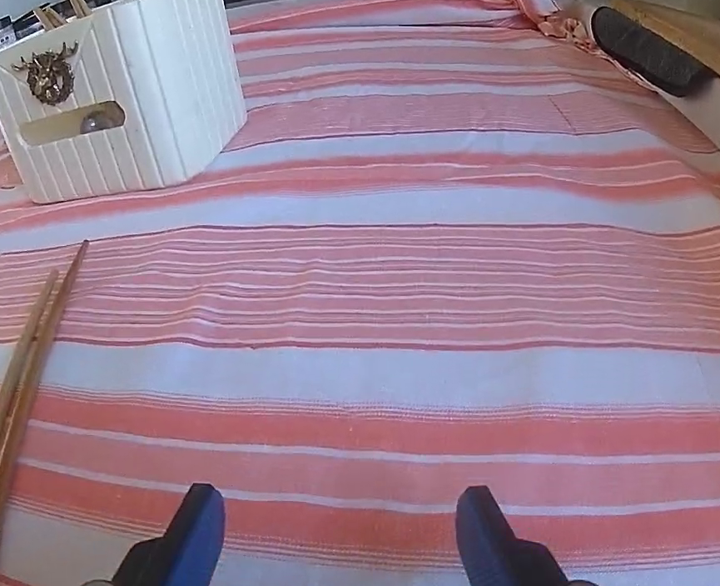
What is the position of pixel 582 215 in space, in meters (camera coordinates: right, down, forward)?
(0.111, -0.041, 0.237)

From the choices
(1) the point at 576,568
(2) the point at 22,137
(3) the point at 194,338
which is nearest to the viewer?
(1) the point at 576,568

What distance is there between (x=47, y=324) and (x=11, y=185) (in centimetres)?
24.8

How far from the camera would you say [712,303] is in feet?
0.598

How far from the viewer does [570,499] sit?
0.130m

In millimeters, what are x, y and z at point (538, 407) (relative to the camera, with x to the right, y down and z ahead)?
(58, 36, 156)

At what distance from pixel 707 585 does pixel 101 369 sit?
0.740 feet

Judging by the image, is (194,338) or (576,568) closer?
(576,568)

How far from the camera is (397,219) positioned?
0.807 feet

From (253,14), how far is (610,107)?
0.504m

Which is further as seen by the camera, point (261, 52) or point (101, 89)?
point (261, 52)

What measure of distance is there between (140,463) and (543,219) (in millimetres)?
205

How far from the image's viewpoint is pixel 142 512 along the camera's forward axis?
0.137 metres

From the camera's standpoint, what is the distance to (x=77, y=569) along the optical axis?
0.394ft

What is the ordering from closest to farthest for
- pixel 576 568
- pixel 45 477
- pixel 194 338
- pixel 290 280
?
pixel 576 568
pixel 45 477
pixel 194 338
pixel 290 280

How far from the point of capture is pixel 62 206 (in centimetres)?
31.0

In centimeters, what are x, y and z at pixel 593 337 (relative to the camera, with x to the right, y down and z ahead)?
(8.7, 1.4, 17.6)

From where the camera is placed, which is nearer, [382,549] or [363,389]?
[382,549]

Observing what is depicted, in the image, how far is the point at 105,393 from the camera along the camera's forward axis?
0.576 feet

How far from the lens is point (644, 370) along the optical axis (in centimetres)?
16.1

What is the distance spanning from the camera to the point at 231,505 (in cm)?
13.8

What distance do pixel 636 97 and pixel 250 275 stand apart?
359mm
